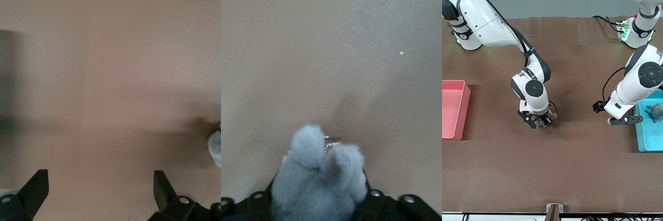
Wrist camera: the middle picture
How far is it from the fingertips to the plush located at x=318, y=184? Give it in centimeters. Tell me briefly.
The plush located at x=318, y=184 sits 6.1 cm from the gripper's fingertips.
